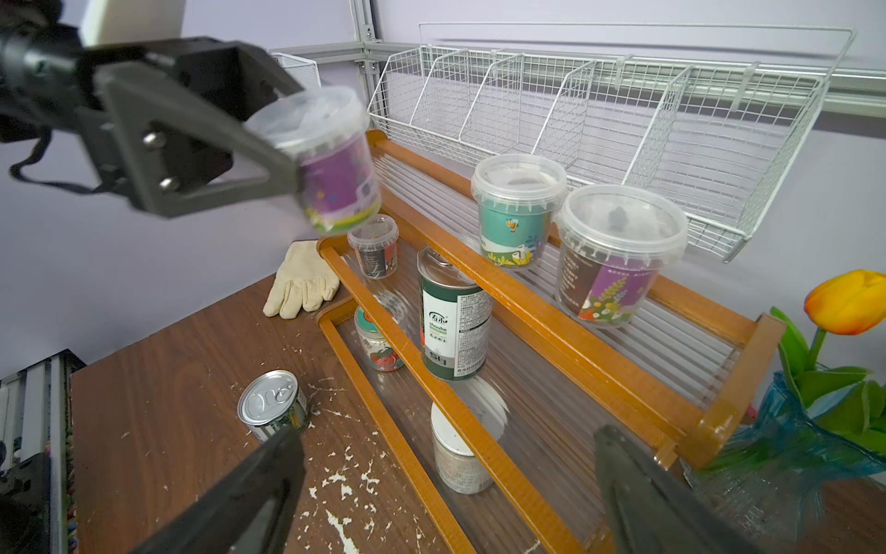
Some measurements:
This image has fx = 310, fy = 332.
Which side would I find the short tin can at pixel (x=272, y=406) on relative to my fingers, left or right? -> left
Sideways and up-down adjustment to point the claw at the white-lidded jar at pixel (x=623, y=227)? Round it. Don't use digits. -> right by ten centimetres and up by three centimetres
